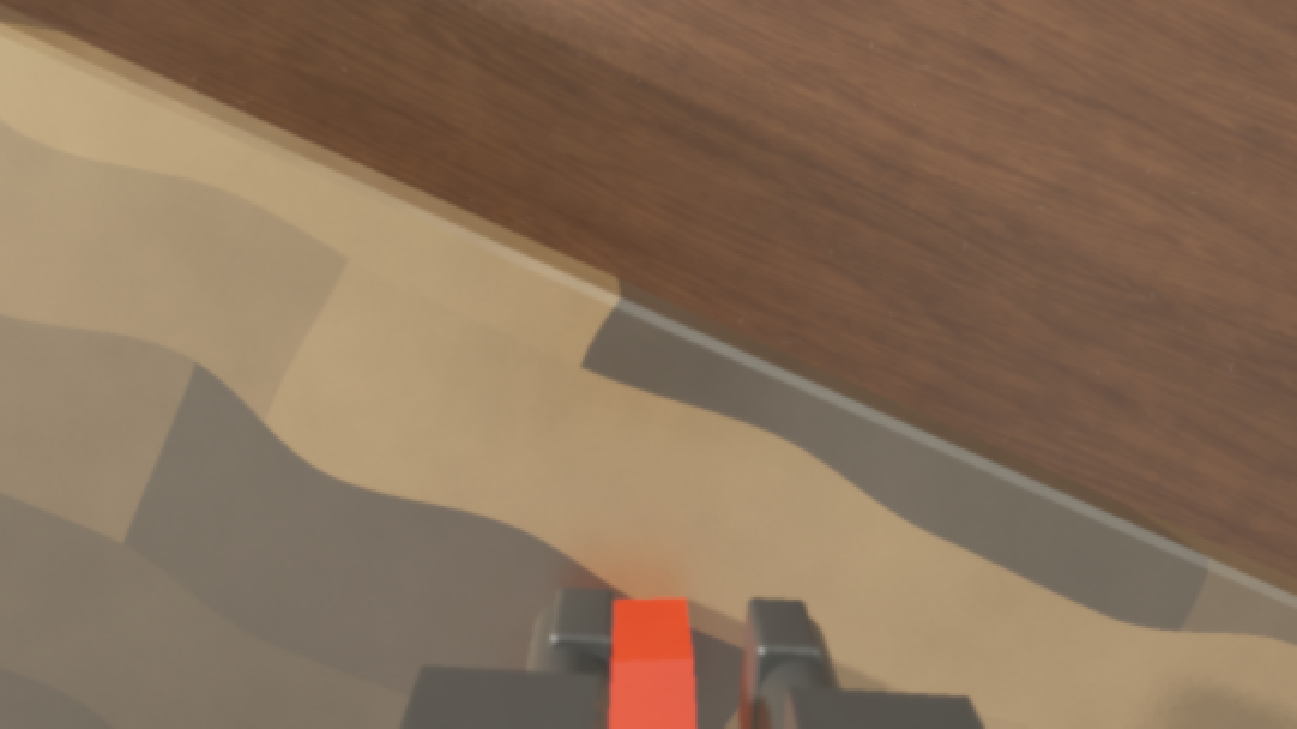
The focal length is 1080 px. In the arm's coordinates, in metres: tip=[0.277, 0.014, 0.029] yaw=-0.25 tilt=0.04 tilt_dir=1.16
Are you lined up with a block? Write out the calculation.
Block: at (653, 665)
Where the gripper would land: (661, 490)
Gap right in the picture ≈ -0.001 m
Gap up in the picture ≈ -0.025 m
Picture right, in the arm's axes = (cos(yaw), sin(yaw)) = (cos(-0.25), sin(-0.25)) = (0.969, -0.247)
Picture up, in the arm's axes = (-sin(yaw), cos(yaw)) = (0.247, 0.969)
Move = gap right × picture right + gap up × picture up = -0.001 × (0.969, -0.247) + (-0.025) × (0.247, 0.969) = (-0.007, -0.024) m
Goal = tip + move = (0.277, 0.014) + (-0.007, -0.024) = (0.270, -0.010) m
Length of the move = √((-0.007)² + (-0.024)²) = 0.025 m
Lined up (within 0.02 m)? 0.025 ≥ 0.02, so no
